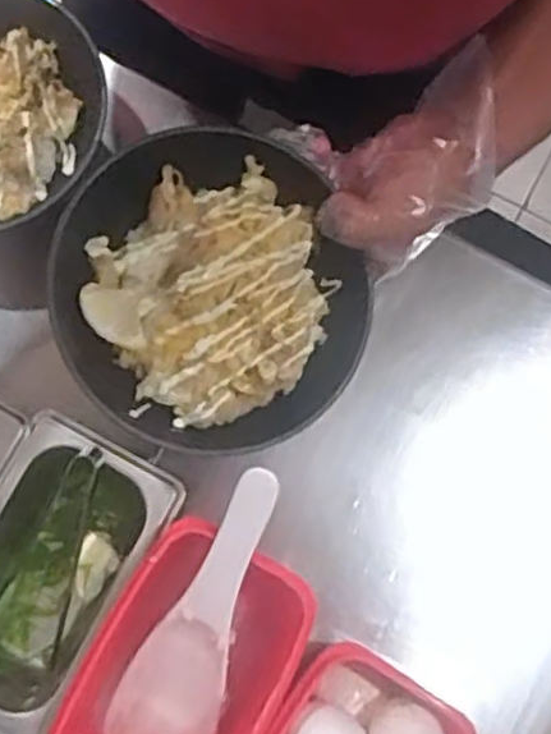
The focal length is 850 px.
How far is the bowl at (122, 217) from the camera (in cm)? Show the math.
Opposite edges: (210, 127), (210, 454)
Actual span: about 19.1 cm
Span in pixels = 454 - 127 = 327 px
Depth = focal length * actual span / span in pixels = 850 * 19.1 / 327 = 49.6 cm
